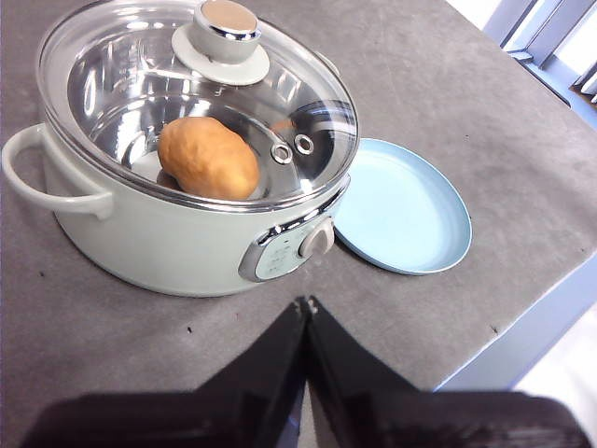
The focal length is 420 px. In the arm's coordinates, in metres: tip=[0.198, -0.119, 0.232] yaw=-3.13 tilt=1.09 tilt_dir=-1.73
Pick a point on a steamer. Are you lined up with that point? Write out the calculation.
Steamer: pixel (187, 225)
Spot straight below the gripper: below the image
Gap right in the image ≈ -0.046 m
Gap up in the image ≈ 0.107 m
Image right, in the arm's axes = (cos(yaw), sin(yaw)) = (cos(-3.13), sin(-3.13)) = (-1.000, -0.012)
Image up, in the arm's axes = (-sin(yaw), cos(yaw)) = (0.012, -1.000)
Move = gap right × image right + gap up × image up = -0.046 × (-1.000, -0.012) + 0.107 × (0.012, -1.000) = (0.047, -0.106) m
Target = tip + move = (0.198, -0.119) + (0.047, -0.106) = (0.245, -0.225) m
Length of the move = √(0.047² + (-0.106)²) = 0.116 m
Lined up (within 0.02 m)? 0.116 ≥ 0.02, so no
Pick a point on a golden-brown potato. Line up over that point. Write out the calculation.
Golden-brown potato: pixel (208, 157)
Spot straight below the gripper: below the image
Gap right in the image ≈ -0.042 m
Gap up in the image ≈ 0.188 m
Image right, in the arm's axes = (cos(yaw), sin(yaw)) = (cos(-3.13), sin(-3.13)) = (-1.000, -0.012)
Image up, in the arm's axes = (-sin(yaw), cos(yaw)) = (0.012, -1.000)
Move = gap right × image right + gap up × image up = -0.042 × (-1.000, -0.012) + 0.188 × (0.012, -1.000) = (0.044, -0.187) m
Target = tip + move = (0.198, -0.119) + (0.044, -0.187) = (0.242, -0.306) m
Length of the move = √(0.044² + (-0.187)²) = 0.192 m
Lined up to begin with (within 0.02 m)? 0.192 ≥ 0.02, so no
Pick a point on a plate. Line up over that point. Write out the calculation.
Plate: pixel (402, 209)
Spot straight below the gripper: below the image
Gap right in the image ≈ 0.191 m
Gap up in the image ≈ 0.281 m
Image right, in the arm's axes = (cos(yaw), sin(yaw)) = (cos(-3.13), sin(-3.13)) = (-1.000, -0.012)
Image up, in the arm's axes = (-sin(yaw), cos(yaw)) = (0.012, -1.000)
Move = gap right × image right + gap up × image up = 0.191 × (-1.000, -0.012) + 0.281 × (0.012, -1.000) = (-0.188, -0.283) m
Target = tip + move = (0.198, -0.119) + (-0.188, -0.283) = (0.010, -0.402) m
Length of the move = √((-0.188)² + (-0.283)²) = 0.340 m
Lined up to begin with (within 0.02 m)? 0.340 ≥ 0.02, so no
